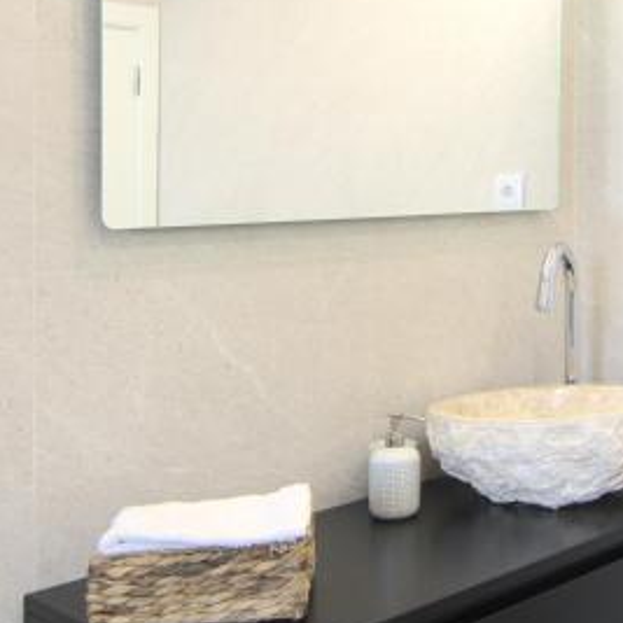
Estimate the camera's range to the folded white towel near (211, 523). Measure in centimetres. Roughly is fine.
Maybe 201 centimetres.
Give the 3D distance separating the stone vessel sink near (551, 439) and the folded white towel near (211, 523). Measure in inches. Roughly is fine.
Best guess: 23 inches.
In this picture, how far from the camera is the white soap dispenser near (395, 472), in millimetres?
Estimated at 2402 millimetres.
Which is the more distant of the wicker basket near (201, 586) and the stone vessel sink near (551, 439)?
The stone vessel sink.
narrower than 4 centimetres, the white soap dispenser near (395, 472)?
No
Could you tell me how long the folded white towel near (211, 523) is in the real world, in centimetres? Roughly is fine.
27 centimetres, roughly.
